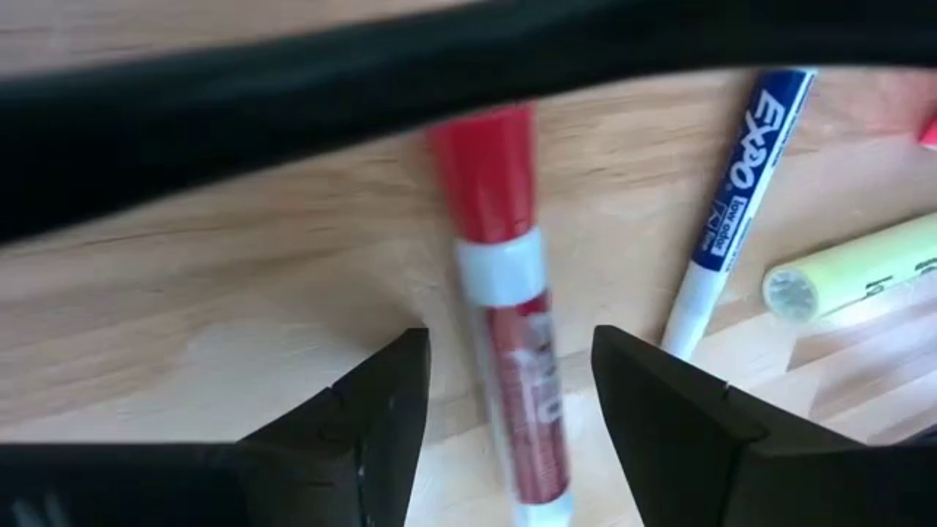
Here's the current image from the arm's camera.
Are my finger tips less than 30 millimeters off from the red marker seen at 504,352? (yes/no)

Yes

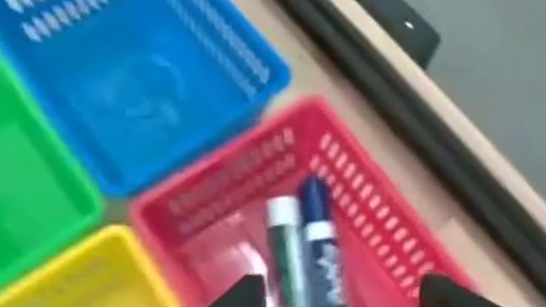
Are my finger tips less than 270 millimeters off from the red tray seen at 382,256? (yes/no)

Yes

